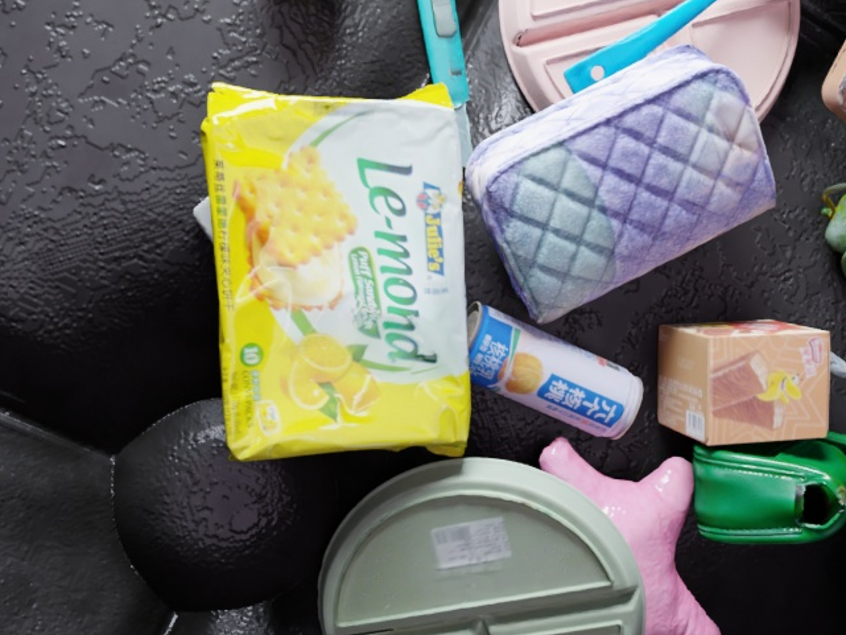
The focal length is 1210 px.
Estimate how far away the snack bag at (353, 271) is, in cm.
77.2
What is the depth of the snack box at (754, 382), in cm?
87.6
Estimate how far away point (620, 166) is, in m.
0.781
